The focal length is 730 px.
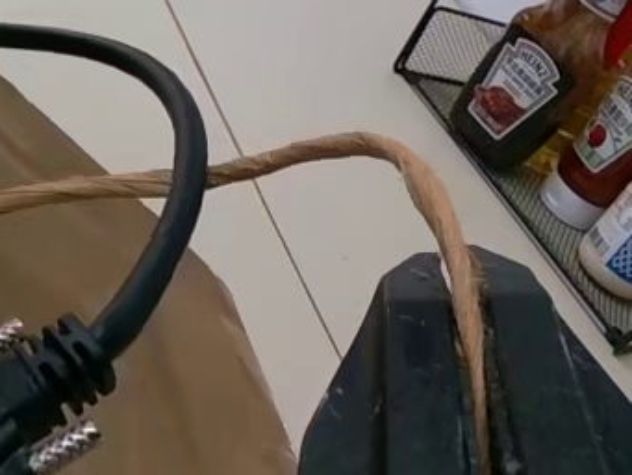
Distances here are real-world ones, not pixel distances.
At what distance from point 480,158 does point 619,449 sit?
1.604ft

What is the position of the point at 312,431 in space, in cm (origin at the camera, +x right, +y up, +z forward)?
(0.0, -1.8, 6.7)

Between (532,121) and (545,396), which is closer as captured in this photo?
(545,396)

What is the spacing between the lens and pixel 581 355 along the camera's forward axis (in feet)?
0.233

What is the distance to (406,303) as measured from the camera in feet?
0.247

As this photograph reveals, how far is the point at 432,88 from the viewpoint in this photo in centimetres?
59.0

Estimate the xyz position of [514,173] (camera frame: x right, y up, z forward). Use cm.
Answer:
(15.0, 4.8, 54.3)

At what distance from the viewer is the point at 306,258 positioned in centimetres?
36.7

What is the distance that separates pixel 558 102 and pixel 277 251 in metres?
0.251

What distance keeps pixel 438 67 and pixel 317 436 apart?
577 mm

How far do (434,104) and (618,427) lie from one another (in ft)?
1.720

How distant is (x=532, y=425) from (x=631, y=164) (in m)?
0.473

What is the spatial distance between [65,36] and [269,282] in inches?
8.17

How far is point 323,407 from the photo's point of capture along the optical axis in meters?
0.069

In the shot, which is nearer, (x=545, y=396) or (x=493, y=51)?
(x=545, y=396)

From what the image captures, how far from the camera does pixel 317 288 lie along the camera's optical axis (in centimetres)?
35.6

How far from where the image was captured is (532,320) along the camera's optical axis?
2.85 inches

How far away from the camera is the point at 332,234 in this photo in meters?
0.391

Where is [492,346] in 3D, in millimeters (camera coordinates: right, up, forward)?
(17, -10, 70)

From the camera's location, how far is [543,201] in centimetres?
53.2
